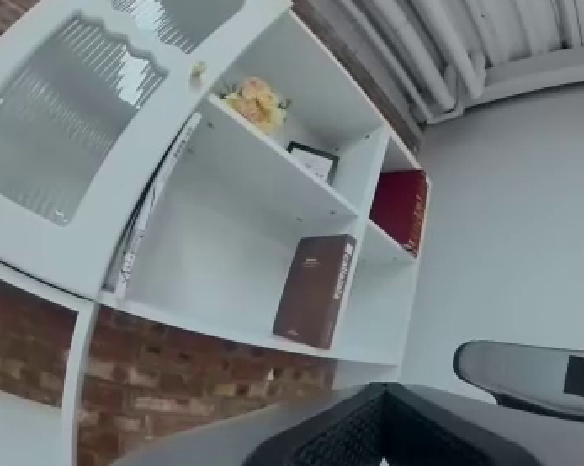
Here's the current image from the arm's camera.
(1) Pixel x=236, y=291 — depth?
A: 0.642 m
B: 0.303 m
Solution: A
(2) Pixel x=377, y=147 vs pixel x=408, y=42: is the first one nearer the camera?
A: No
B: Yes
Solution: B
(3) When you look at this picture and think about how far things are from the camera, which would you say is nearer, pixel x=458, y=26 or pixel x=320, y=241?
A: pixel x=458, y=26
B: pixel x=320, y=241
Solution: B
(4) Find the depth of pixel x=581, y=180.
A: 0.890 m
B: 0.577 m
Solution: B
